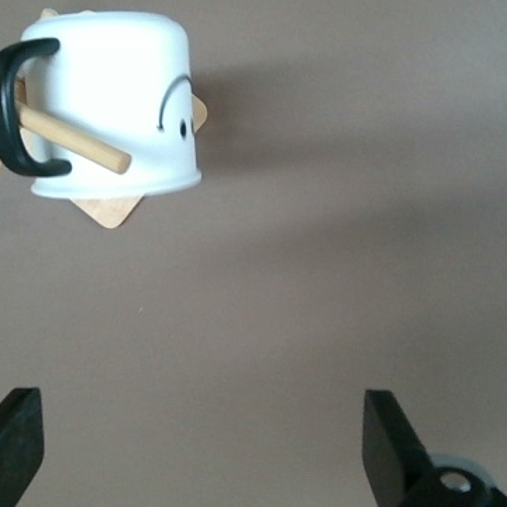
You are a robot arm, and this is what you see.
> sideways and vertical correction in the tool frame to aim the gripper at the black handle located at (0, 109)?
Left 9.1 cm, up 10.0 cm.
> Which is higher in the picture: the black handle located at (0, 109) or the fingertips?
The black handle located at (0, 109).
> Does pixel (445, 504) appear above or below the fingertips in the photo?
Below.
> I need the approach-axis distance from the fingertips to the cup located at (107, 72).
9.7 cm.
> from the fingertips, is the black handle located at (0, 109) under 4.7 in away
No.
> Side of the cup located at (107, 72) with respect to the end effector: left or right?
Left.
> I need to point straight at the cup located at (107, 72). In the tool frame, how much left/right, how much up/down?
Left 5.0 cm, up 11.9 cm.
